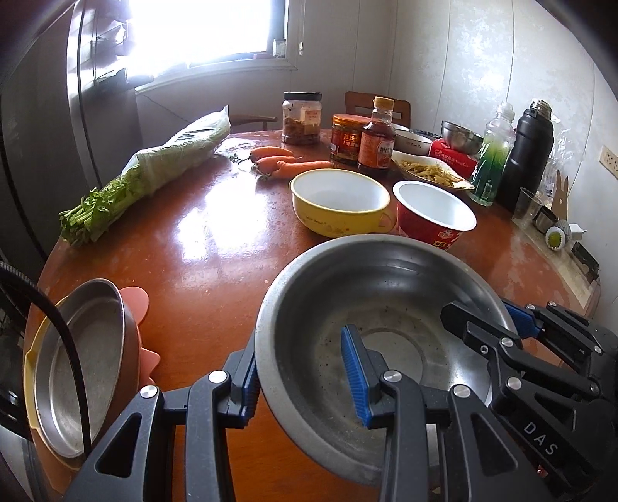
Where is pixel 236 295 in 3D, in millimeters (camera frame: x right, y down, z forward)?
(-62, 23, 202)

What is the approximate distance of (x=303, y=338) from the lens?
0.425 feet

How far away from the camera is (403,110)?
1.080 metres

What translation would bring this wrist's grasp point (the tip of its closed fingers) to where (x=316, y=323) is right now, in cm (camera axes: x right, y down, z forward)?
(0.6, -0.3, 1.0)

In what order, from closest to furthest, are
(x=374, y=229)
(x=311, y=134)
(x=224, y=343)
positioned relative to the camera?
(x=224, y=343)
(x=374, y=229)
(x=311, y=134)

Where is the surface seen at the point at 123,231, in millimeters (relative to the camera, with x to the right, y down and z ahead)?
(-264, -56, 263)

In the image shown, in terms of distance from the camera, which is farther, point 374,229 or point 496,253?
point 496,253

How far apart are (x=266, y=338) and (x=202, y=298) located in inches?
4.94

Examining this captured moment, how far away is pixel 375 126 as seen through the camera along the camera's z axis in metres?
0.346

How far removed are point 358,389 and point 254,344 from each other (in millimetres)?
46

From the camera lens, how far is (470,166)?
40.8 cm

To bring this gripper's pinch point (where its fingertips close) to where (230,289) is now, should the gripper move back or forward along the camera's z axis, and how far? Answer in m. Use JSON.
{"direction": "forward", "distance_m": 0.076}

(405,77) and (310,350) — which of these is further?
(405,77)

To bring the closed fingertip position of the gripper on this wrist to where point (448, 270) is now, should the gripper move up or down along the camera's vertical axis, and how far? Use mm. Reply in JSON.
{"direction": "up", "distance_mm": 35}

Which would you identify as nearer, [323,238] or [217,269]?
[217,269]

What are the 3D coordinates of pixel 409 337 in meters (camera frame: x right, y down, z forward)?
(0.071, 0.046, 0.148)

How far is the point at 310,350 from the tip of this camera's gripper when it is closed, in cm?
1.3

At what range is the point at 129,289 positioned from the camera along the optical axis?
161 millimetres

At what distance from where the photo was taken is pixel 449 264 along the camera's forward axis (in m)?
0.139

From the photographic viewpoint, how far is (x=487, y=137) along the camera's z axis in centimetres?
30.3

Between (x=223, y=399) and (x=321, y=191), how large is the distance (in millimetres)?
269

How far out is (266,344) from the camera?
0.095m

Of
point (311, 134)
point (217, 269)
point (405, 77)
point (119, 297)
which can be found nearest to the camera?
point (119, 297)

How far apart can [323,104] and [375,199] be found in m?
1.291

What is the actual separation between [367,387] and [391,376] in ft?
0.035

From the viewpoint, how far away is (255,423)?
0.130 metres

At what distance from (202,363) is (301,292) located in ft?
0.324
